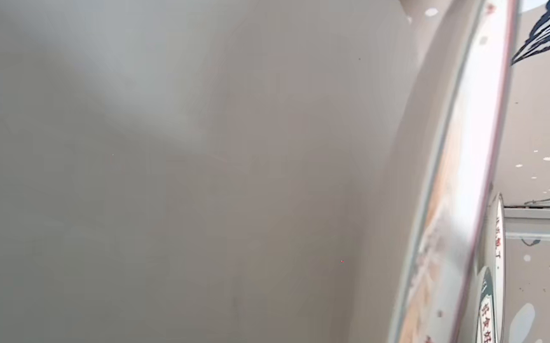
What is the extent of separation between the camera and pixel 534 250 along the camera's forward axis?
61.2cm

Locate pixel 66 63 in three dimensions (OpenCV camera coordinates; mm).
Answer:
(-28, -14, 65)

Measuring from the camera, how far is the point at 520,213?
0.612m

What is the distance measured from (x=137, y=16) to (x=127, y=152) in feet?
0.068

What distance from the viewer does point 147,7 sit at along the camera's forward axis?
7.5 cm

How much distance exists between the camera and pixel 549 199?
557mm

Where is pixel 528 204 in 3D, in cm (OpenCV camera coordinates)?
(38.7, 4.8, 59.7)

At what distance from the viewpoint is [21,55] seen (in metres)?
0.060

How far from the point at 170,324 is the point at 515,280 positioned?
26.66 inches

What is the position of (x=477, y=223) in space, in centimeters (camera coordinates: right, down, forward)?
(7.0, 1.6, 13.7)

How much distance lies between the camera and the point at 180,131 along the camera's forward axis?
0.270 feet

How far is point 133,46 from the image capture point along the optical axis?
0.073 meters

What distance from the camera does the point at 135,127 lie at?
7.4 centimetres

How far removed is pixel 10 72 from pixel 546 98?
0.356 meters

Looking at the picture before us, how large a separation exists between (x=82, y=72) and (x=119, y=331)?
3.7 cm

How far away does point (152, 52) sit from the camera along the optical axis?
77 mm

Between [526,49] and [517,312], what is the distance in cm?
48.9
